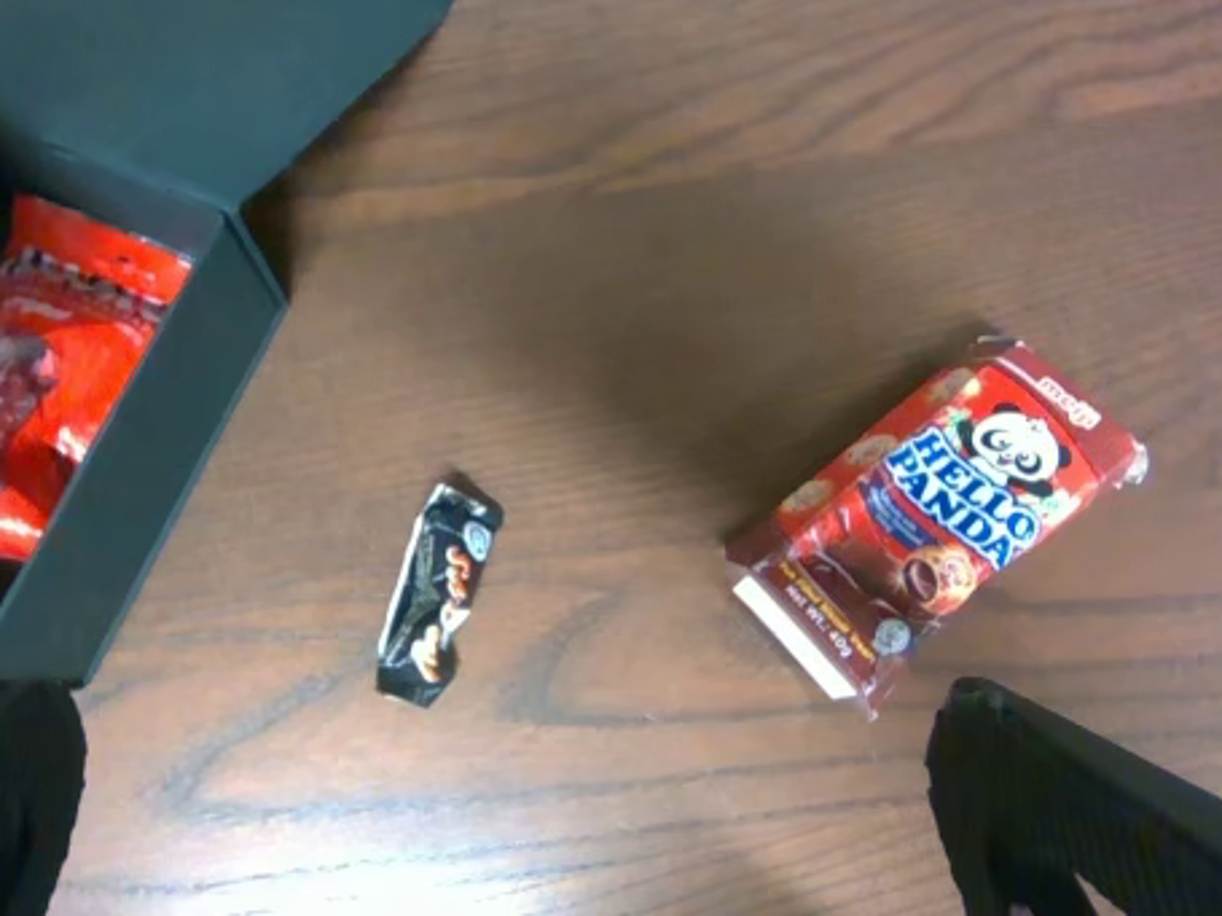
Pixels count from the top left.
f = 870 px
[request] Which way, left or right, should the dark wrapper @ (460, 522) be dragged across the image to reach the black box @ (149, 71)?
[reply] left
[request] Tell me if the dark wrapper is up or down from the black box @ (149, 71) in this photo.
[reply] down
